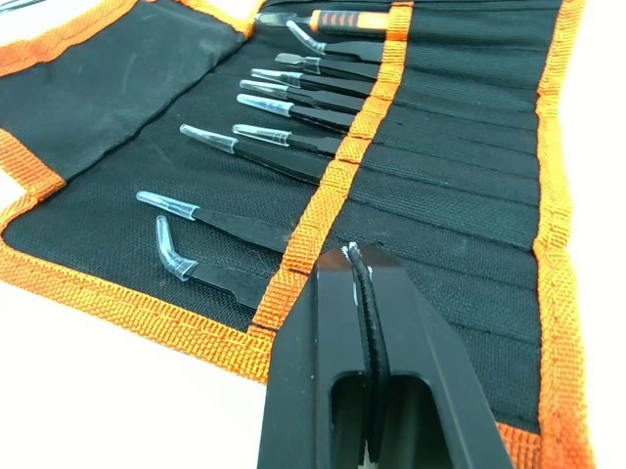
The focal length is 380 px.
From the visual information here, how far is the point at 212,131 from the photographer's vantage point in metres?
0.153

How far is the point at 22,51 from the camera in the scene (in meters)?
0.146

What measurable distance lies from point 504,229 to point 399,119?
0.201 ft

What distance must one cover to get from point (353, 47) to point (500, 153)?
0.090 meters

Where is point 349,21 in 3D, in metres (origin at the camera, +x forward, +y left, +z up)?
(0.185, -0.018, 0.102)

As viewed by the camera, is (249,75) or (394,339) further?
(249,75)

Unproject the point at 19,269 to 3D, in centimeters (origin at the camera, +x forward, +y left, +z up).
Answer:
(11.0, 8.5, -1.1)

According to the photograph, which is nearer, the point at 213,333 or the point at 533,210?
the point at 213,333

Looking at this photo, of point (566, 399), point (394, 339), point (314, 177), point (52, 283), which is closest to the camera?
point (394, 339)

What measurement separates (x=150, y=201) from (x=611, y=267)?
0.137 metres

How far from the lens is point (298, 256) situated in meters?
0.109

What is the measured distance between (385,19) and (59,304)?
0.176m

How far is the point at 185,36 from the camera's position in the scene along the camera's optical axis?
0.189 m

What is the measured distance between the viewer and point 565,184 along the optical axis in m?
0.121

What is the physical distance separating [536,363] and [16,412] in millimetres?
119

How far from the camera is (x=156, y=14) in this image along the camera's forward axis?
192 mm

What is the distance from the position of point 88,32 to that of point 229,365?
0.530 feet

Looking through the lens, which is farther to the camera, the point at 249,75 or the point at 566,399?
the point at 249,75

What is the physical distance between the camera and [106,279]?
107 millimetres

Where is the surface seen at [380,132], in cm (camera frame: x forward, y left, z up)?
(14.6, -2.6, 3.7)

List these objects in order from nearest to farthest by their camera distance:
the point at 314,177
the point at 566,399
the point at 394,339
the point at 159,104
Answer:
the point at 394,339
the point at 566,399
the point at 314,177
the point at 159,104

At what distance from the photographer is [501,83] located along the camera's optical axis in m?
0.161

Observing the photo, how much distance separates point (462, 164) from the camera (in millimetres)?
131
